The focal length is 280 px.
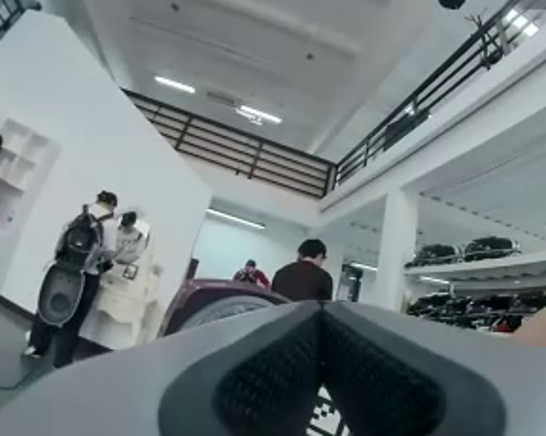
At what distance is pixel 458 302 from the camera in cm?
186.9

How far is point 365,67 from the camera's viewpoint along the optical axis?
537.8cm

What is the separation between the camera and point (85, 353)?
8.931 feet

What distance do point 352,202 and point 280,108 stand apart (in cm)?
520.7

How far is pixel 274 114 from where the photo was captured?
8.347 m

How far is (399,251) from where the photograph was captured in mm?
2516

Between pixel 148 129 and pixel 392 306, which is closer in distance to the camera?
pixel 392 306

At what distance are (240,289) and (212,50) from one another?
7637 mm

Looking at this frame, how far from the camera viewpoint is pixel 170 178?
3266 millimetres

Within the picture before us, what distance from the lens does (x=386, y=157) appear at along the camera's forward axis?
2.957 meters

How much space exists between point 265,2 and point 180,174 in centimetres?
432.8

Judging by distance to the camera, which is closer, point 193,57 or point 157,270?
point 157,270

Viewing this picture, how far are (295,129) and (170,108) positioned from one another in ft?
14.697

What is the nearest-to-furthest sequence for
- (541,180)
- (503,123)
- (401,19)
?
(503,123)
(541,180)
(401,19)

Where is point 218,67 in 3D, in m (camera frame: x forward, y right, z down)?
(7.055, -1.586, -4.030)

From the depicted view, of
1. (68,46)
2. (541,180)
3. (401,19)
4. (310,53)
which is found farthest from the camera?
(310,53)

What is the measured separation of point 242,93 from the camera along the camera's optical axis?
7.815 m

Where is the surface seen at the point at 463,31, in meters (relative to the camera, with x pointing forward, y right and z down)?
(3.862, 3.534, -3.407)

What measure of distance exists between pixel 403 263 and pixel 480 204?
5.612 ft

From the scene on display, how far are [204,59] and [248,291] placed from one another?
796.2cm

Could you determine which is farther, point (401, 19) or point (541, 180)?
point (401, 19)

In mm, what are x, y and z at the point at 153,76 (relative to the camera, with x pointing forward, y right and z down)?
(7925, -3798, -4211)

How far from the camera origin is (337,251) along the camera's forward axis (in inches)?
264.45
